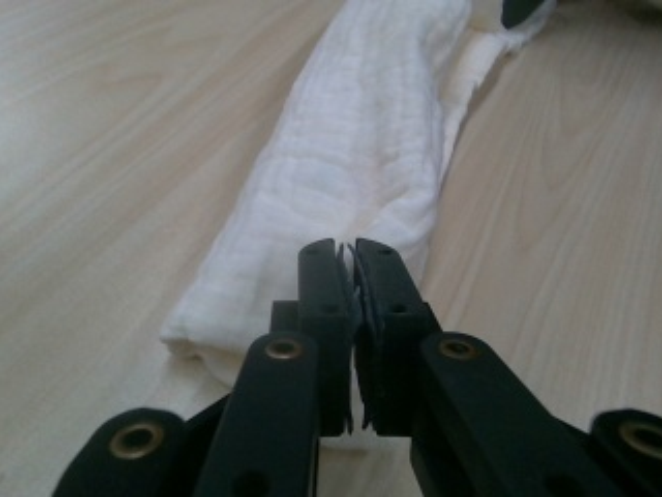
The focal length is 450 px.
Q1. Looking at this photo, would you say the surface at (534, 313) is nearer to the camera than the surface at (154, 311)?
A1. No.

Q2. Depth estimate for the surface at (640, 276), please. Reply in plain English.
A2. The distance between the lens and the surface at (640, 276) is 18.7 cm.

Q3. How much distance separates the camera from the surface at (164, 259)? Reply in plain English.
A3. The distance from the camera to the surface at (164, 259) comes out to 14.6 cm.

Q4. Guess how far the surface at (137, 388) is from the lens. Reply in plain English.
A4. The camera is separated from the surface at (137, 388) by 12.3 cm.

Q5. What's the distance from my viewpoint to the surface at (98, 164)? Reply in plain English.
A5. The z-distance from the camera to the surface at (98, 164) is 16.1 cm.

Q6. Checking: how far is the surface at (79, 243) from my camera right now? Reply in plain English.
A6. The camera is separated from the surface at (79, 243) by 14.3 cm.

